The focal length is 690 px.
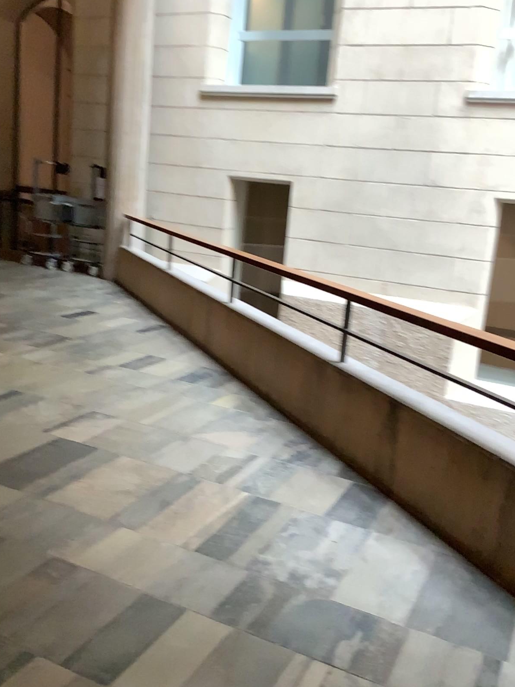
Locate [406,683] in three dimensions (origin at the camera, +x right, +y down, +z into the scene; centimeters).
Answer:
(47, 106, 219)

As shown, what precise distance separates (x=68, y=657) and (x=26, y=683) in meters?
0.15

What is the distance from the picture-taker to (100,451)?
3.72 metres

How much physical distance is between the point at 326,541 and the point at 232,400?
190 centimetres

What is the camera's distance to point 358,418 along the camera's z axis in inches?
149

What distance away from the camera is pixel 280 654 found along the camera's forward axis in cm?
226

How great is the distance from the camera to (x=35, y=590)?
2477mm

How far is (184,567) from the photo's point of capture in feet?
8.87

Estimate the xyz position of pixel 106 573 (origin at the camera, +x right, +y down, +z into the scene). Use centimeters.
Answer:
(-57, 86, 261)

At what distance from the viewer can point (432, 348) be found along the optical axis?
3325 mm

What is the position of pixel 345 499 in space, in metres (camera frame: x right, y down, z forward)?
(0.43, 0.77, 3.41)

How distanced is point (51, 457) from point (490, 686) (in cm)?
231

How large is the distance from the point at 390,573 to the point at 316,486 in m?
0.80

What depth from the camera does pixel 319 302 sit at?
15.3ft

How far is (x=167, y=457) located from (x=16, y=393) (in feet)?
4.41

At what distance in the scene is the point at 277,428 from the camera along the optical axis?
429 centimetres

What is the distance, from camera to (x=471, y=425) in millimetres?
2995
